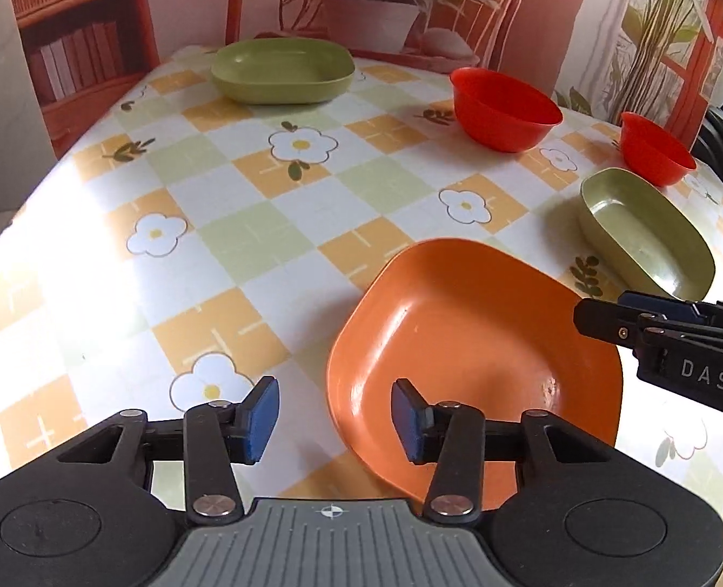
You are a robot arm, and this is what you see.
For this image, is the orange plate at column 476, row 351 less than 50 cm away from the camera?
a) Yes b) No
a
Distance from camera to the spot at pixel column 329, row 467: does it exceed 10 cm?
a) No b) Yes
b
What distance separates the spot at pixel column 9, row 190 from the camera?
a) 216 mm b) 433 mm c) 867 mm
c
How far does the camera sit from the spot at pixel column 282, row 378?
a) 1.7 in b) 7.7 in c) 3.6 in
b
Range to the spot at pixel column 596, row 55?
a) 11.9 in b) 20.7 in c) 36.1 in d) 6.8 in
b
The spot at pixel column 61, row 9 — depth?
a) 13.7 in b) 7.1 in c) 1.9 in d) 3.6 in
a
